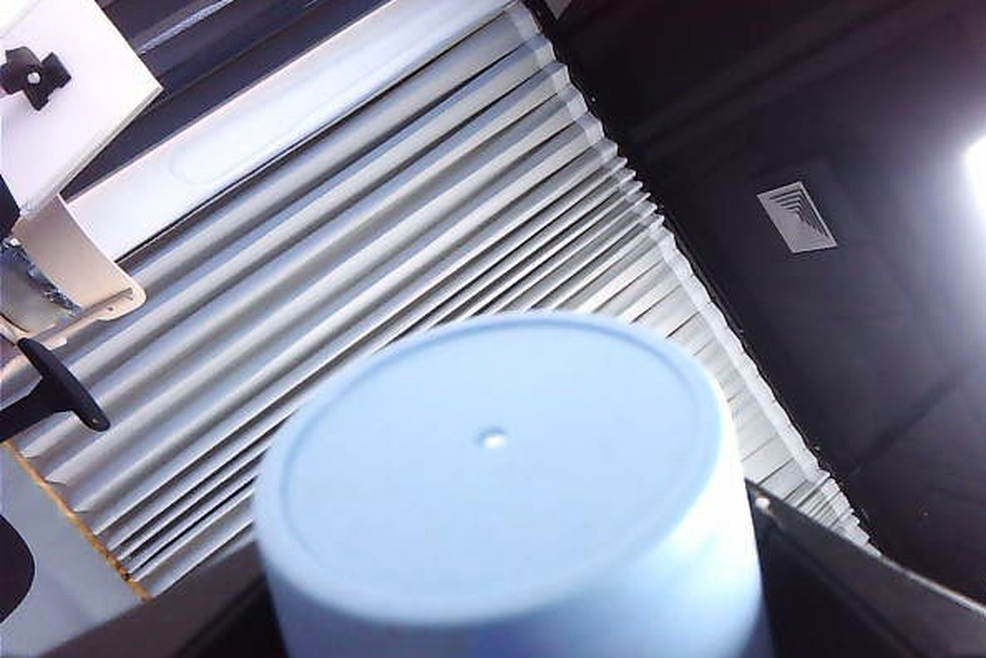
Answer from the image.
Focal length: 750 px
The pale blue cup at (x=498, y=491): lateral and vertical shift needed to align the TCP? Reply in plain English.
To center the pale blue cup at (x=498, y=491) on the tool axis, the gripper moves 0.005 metres left and 0.025 metres up.
